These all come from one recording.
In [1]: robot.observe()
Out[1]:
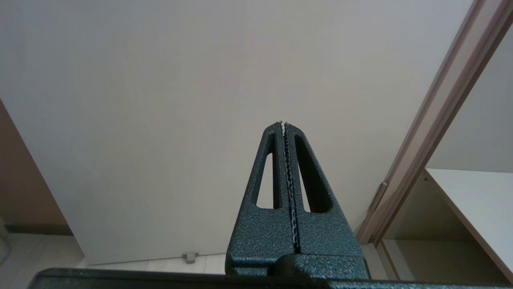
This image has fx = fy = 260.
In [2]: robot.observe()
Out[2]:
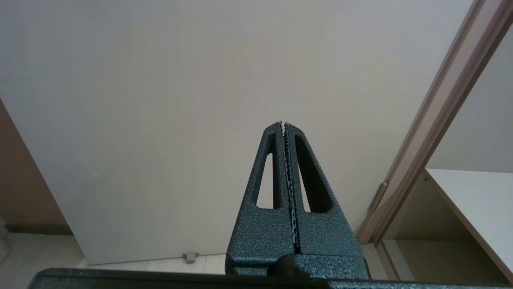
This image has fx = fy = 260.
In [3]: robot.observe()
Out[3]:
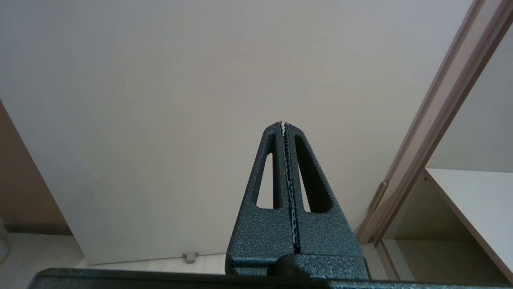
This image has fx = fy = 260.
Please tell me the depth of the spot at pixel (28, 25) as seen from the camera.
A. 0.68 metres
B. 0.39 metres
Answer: B
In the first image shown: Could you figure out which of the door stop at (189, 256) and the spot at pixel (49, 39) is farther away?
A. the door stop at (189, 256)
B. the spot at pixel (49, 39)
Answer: A
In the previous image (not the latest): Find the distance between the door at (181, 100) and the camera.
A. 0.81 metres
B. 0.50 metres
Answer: B
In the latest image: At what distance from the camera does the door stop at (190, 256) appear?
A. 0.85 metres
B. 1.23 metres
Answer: A
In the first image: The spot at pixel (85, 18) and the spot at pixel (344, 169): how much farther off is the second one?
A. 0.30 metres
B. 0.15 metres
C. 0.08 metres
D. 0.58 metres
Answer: A
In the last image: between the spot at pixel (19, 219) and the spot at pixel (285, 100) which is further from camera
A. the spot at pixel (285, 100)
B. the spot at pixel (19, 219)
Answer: B
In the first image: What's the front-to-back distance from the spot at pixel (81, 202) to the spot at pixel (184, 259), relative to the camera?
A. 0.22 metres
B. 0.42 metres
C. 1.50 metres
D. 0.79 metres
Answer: A
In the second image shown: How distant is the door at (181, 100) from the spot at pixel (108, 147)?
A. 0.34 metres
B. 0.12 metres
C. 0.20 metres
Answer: C
